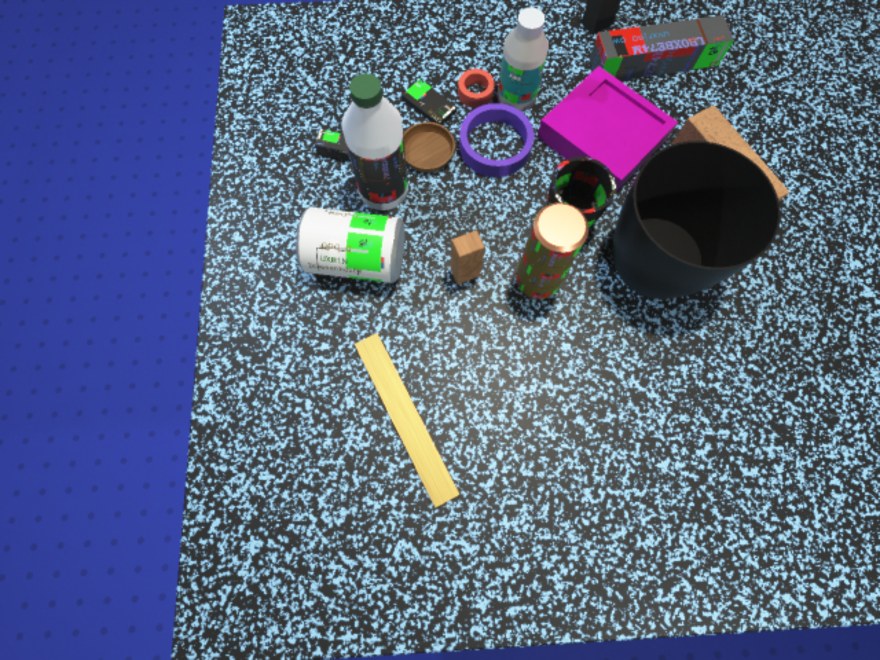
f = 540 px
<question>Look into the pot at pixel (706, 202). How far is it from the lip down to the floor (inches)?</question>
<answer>4.9 inches</answer>
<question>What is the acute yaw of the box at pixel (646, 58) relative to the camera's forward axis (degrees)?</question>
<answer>80°</answer>
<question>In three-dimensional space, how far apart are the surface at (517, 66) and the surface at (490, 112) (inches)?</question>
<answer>2.6 inches</answer>
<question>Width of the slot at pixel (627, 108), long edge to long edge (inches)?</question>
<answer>1.4 inches</answer>
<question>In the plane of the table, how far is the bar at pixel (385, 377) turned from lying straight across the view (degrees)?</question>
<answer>62°</answer>
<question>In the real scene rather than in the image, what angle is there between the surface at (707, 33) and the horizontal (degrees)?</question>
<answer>0°</answer>
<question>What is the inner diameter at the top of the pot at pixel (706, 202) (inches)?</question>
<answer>5.5 inches</answer>
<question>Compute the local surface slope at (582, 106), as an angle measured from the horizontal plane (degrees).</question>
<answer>0°</answer>
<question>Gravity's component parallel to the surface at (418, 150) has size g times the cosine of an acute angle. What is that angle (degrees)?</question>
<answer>90°</answer>
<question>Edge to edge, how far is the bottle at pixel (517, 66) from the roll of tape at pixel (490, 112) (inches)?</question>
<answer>0.5 inches</answer>
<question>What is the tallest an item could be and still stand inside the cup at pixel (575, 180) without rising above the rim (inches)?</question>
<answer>3.1 inches</answer>
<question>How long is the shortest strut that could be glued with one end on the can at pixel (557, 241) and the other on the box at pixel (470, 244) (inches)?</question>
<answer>1.7 inches</answer>
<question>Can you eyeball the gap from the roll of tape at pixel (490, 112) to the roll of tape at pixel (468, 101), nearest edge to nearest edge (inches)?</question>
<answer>0.6 inches</answer>
